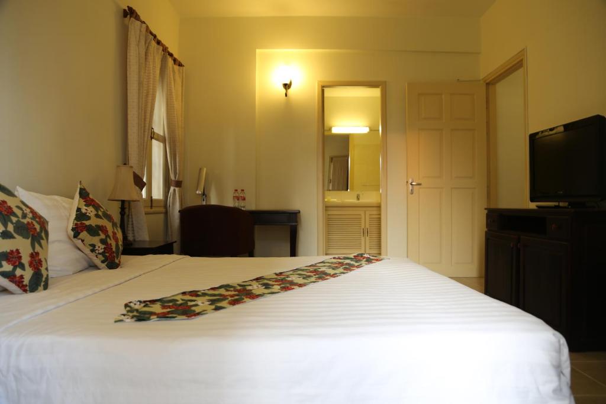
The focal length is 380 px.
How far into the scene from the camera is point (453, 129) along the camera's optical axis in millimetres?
4371

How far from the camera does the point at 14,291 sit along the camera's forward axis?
126cm

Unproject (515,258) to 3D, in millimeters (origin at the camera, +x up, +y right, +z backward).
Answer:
(-407, 1542, -2762)

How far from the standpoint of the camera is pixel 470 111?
4379mm

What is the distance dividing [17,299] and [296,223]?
3.00m

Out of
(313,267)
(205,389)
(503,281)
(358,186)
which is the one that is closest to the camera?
(205,389)

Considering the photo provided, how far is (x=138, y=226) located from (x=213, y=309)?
227 cm

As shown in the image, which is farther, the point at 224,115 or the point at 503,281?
the point at 224,115

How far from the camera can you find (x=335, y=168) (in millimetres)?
5703

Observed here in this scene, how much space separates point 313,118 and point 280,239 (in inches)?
58.3

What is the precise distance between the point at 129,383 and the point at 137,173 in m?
2.55

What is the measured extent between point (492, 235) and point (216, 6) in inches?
142

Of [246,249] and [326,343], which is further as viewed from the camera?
[246,249]

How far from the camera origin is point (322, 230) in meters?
4.48

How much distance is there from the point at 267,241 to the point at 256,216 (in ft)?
2.05

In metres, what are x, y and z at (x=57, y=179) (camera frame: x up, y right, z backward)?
(0.14, -1.50, -2.32)

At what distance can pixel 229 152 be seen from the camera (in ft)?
14.4

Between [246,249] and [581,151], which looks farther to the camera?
[246,249]

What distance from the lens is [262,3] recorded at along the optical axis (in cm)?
409

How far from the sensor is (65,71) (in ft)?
7.87

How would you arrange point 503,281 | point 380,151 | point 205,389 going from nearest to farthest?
point 205,389 < point 503,281 < point 380,151

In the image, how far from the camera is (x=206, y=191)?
14.5ft

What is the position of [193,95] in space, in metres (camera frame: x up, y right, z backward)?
(1.24, -1.27, -4.42)
